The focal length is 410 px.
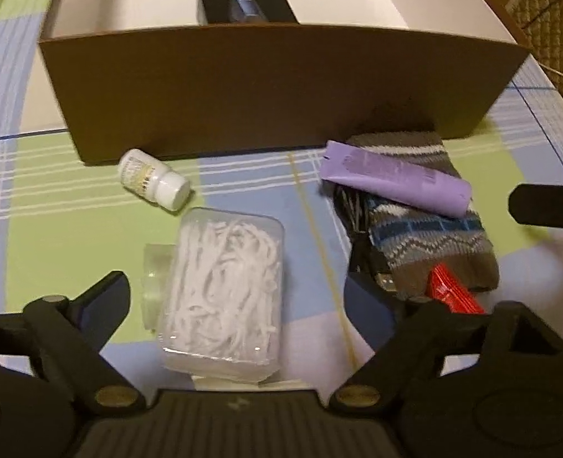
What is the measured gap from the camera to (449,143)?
34.2 centimetres

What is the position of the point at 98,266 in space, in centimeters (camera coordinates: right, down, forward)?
(-11.6, 2.6, 24.6)

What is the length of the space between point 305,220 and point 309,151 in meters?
0.060

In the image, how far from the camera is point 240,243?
216mm

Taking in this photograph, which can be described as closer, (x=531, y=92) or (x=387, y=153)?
(x=387, y=153)

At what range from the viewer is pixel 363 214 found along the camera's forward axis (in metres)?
0.281

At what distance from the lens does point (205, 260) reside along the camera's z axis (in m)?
0.205

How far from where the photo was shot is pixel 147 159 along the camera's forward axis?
0.849 ft

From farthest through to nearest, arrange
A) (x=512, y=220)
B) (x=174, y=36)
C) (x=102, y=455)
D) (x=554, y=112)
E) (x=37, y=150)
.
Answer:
(x=554, y=112)
(x=512, y=220)
(x=37, y=150)
(x=174, y=36)
(x=102, y=455)

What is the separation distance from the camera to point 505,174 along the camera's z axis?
0.338 m

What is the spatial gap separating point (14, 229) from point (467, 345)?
27.6 centimetres

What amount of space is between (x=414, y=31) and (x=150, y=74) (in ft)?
0.516

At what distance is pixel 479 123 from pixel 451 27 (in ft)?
0.313

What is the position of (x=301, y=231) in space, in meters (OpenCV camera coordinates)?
(0.014, 0.002, 0.283)

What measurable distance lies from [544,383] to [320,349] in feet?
0.634

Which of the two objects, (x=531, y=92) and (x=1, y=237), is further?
(x=531, y=92)

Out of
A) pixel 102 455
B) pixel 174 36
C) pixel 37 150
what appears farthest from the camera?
pixel 37 150

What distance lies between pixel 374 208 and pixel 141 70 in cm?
17.5

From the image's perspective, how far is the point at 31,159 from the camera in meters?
0.268

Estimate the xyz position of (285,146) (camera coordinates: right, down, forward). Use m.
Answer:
(0.003, -0.061, 0.304)

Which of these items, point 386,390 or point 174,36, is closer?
point 386,390

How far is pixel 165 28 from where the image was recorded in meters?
0.185

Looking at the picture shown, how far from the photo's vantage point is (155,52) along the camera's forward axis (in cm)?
19.7
